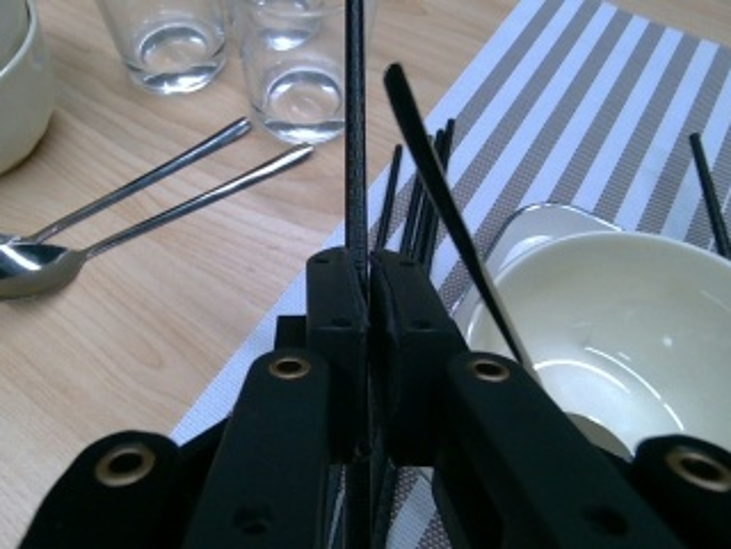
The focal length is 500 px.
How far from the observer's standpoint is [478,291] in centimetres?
16.3

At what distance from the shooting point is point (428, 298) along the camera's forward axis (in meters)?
0.089

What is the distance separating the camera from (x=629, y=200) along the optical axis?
0.918 ft

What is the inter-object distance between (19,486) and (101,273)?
0.098m

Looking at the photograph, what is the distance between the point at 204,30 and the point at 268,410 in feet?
0.887

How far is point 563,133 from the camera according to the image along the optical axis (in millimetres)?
301

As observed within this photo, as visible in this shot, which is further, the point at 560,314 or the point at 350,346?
the point at 560,314

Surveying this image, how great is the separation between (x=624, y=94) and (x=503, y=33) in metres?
0.087

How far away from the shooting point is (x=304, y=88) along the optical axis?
24.5 cm

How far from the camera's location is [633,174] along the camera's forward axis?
0.289 meters

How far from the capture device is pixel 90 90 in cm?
29.0

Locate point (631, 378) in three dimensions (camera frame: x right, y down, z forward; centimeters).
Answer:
(11.0, 4.3, 21.7)

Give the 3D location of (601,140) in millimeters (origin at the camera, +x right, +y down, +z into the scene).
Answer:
(136, -77, 300)

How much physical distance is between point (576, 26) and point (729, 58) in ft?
0.318

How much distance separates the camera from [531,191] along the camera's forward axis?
278 mm

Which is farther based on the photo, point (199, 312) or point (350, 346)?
point (199, 312)
